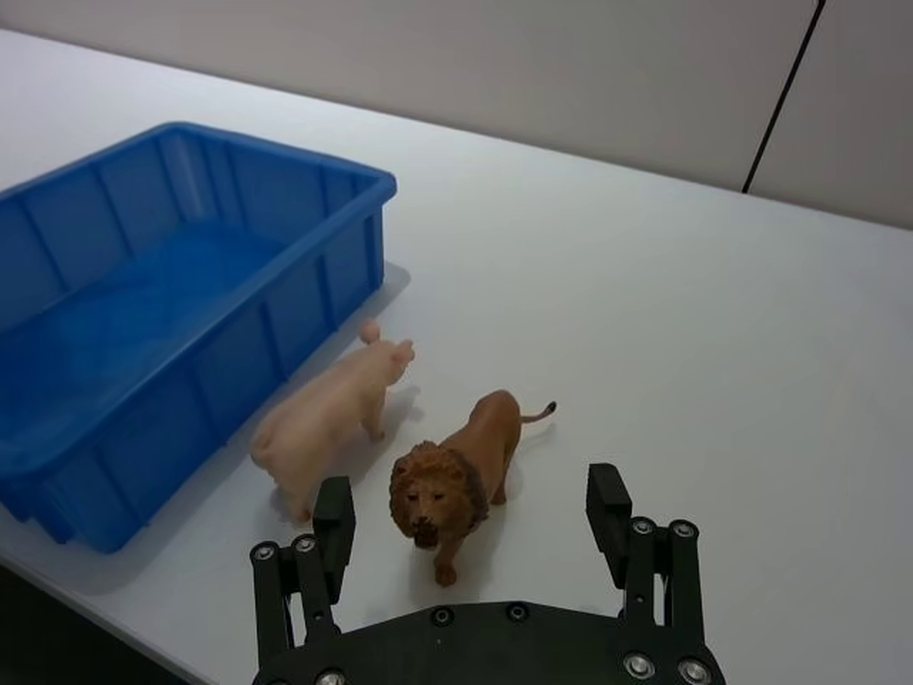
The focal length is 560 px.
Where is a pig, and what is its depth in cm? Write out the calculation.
Location: (338, 423)
Opposite edges: (275, 481), (404, 340)
Apparent size = sqrt((404 - 275)**2 + (481 - 340)**2) = 191 px
Real size ~ 8.6 cm
Distance from the camera = focal length * real size / apparent size = 560 * 8.6 / 191 = 25.2 cm
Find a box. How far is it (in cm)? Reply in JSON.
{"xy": [287, 160], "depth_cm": 35.1}
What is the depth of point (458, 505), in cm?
19.2
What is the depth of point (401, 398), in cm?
30.0
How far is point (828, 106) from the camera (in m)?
0.45
